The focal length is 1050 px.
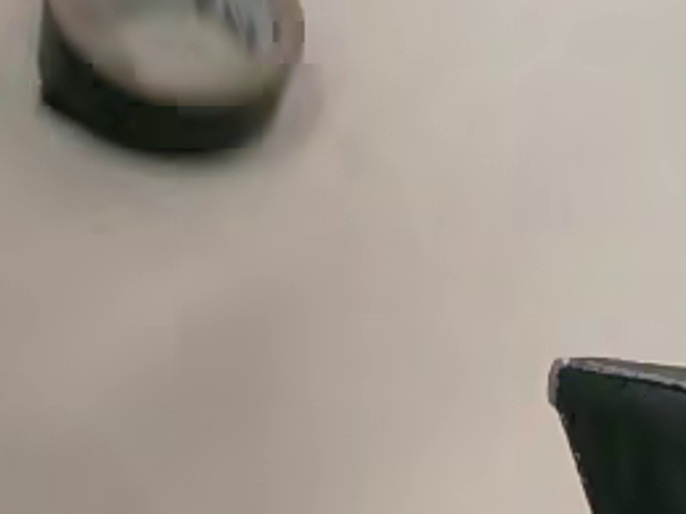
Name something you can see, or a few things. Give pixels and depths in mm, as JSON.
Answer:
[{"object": "tape roll", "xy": [176, 33], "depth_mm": 202}]

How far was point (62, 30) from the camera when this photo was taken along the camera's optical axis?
0.193 m

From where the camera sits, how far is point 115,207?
0.608 ft

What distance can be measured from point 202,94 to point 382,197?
1.57 inches

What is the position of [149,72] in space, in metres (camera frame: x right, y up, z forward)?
(-0.035, 0.034, 0.192)

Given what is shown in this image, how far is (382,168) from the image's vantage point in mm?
213

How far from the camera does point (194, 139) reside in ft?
0.651

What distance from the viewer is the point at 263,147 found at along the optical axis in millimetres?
207

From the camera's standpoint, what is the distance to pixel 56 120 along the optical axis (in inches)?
7.68

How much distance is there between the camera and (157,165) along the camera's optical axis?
0.196 metres

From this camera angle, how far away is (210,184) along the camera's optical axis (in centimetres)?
19.6

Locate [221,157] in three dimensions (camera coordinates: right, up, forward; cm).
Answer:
(-2.3, 1.9, 20.2)
